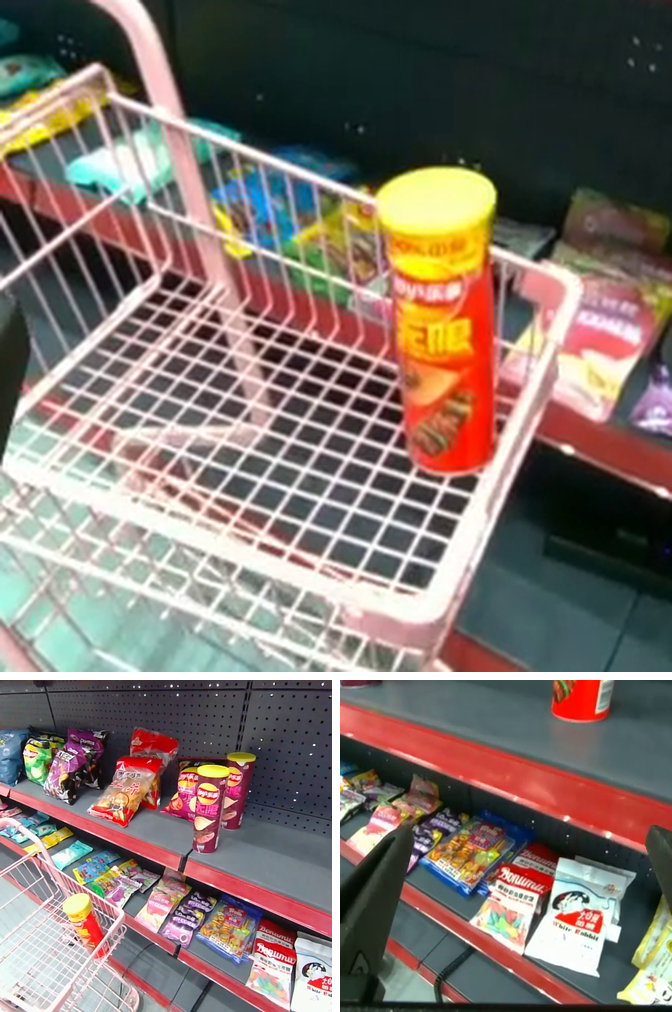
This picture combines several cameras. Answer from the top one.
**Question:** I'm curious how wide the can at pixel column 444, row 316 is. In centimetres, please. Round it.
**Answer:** About 6 cm

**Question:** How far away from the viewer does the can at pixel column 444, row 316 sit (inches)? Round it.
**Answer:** About 19 in

